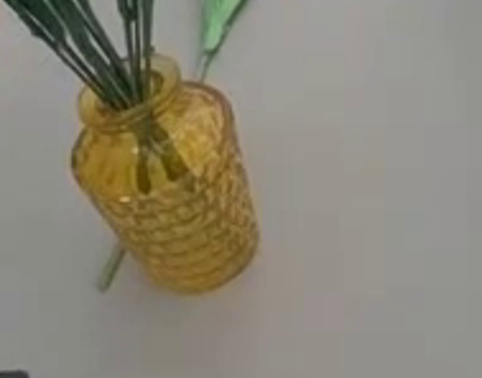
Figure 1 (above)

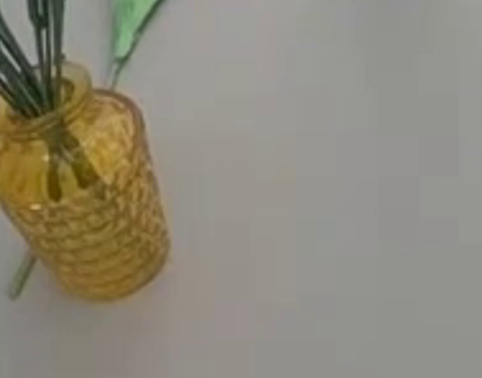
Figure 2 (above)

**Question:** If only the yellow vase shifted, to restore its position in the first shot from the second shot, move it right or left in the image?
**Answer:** right

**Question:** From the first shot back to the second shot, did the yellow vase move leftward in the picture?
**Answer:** yes

